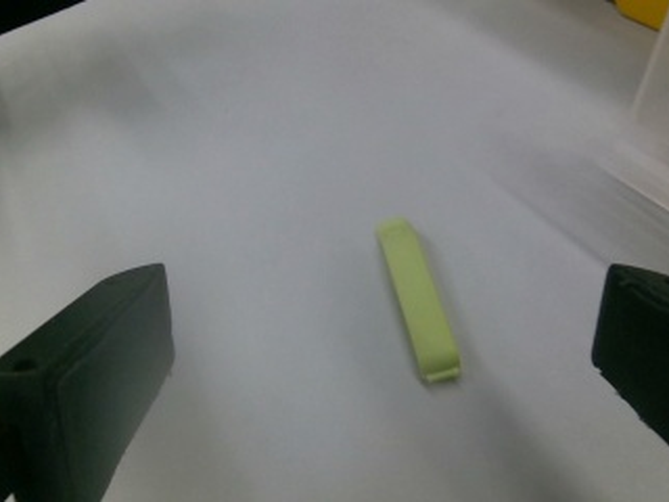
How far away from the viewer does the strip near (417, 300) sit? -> 15.6 centimeters
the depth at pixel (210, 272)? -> 19.0 centimeters
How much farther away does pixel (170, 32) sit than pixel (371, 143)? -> 9.8 centimeters
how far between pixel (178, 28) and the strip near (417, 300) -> 27.1 centimeters
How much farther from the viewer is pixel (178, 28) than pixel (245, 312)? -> 13.9 centimeters
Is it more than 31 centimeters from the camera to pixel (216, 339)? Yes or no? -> No
